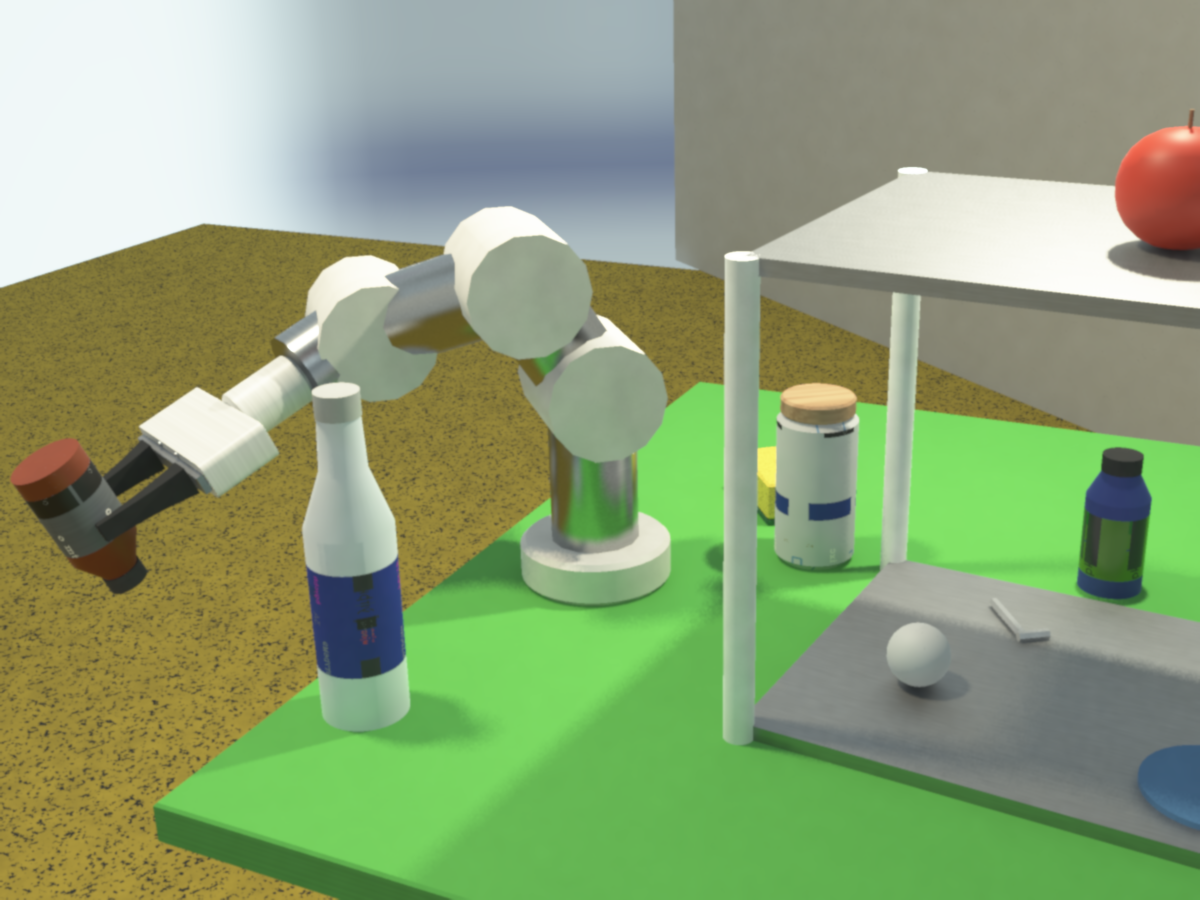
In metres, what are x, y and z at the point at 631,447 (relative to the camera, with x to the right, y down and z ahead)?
(0.024, -0.002, 1.119)

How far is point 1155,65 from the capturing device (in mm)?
3629

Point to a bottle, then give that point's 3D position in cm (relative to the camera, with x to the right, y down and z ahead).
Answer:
(353, 575), at (-15.8, 8.0, 95.1)

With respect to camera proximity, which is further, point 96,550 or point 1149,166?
point 96,550

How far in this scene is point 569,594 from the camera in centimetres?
114.9

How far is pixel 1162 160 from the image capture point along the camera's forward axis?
811 millimetres

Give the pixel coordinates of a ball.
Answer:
[918,654]

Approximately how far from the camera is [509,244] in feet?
3.407

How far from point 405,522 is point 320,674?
2628mm

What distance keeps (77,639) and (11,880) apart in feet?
2.667

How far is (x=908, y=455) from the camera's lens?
115.3 cm

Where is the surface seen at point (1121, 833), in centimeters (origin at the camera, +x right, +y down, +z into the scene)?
(30.0, 22.0, 85.2)

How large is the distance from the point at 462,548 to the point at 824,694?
250.3 cm

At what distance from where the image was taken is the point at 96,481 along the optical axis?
1.052 meters

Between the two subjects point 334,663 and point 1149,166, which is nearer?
point 1149,166

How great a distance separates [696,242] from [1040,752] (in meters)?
4.953

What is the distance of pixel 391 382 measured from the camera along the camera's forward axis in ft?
3.732

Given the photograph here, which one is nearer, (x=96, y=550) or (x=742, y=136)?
(x=96, y=550)

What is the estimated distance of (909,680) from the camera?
0.992m
